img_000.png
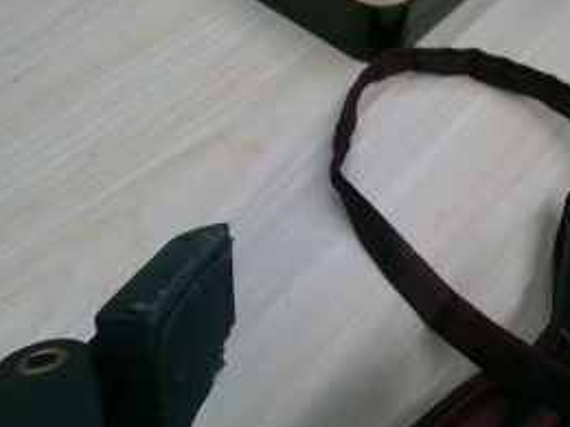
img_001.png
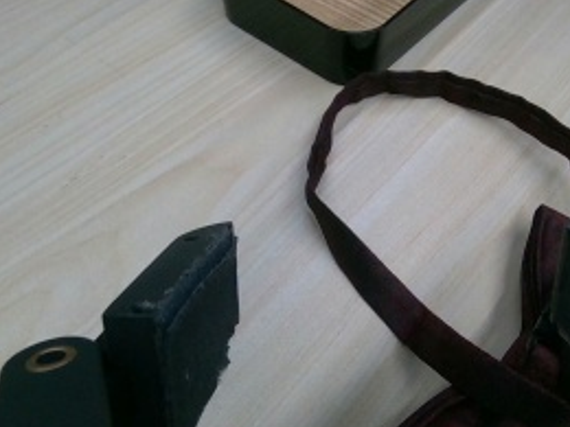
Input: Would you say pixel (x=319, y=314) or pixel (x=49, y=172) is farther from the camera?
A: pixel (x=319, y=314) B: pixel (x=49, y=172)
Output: B
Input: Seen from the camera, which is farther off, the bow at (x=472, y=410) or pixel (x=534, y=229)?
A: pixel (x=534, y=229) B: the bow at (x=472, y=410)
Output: A
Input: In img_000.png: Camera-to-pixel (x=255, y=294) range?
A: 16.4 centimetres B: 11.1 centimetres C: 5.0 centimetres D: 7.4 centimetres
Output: A
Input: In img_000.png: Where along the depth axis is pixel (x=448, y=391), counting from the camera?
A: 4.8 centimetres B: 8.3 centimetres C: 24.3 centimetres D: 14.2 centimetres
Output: D
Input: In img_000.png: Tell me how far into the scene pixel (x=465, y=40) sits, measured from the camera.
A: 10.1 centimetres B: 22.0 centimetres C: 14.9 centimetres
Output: B
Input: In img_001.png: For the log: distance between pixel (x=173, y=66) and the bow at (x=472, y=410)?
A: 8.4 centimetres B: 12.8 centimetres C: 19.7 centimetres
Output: C
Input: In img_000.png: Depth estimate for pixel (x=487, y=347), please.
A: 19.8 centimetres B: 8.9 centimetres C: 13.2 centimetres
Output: C
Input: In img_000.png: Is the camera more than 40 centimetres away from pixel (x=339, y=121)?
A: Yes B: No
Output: B
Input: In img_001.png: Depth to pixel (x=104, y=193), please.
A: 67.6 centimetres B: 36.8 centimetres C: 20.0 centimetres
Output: C
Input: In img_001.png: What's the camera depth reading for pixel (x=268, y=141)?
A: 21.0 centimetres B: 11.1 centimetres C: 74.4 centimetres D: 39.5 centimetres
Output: A
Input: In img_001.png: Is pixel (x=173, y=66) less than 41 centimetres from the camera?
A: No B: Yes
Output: B
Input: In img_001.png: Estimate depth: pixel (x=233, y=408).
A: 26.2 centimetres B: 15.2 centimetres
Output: B
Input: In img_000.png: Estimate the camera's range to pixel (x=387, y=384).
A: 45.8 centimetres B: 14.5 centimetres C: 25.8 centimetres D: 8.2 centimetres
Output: B
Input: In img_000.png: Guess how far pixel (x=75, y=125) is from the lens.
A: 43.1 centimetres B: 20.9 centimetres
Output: B
